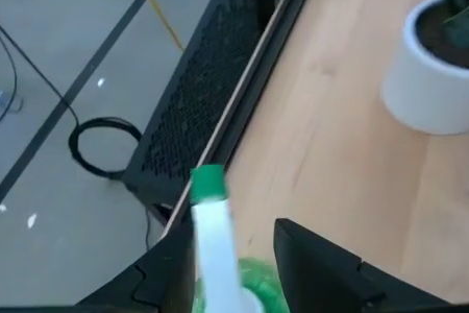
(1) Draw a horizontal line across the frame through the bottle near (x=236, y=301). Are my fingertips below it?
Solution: no
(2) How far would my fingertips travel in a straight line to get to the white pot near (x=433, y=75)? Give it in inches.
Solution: 9.4
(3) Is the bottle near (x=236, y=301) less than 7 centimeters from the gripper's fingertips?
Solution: yes
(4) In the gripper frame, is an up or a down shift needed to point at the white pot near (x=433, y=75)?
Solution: up
